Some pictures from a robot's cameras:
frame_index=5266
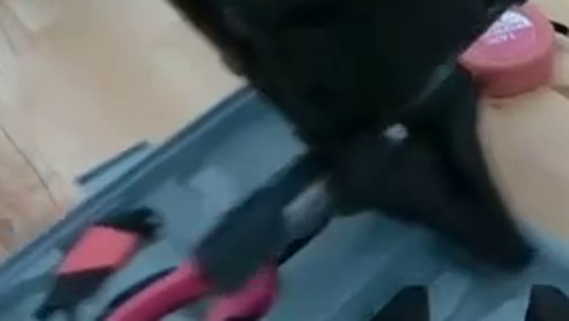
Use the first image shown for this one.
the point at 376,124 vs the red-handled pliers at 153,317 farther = the red-handled pliers at 153,317
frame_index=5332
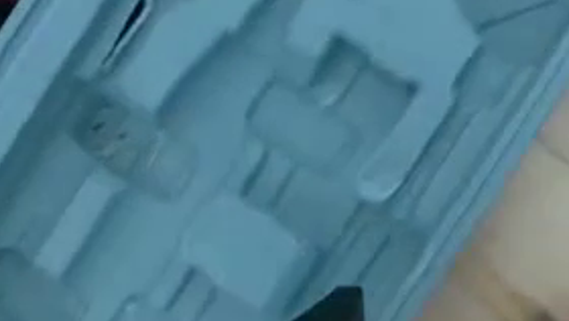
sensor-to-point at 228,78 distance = 19.1 centimeters
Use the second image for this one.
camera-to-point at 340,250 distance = 18.0 centimeters
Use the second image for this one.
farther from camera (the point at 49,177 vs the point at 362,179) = the point at 49,177
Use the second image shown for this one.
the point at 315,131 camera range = 18.5 centimeters
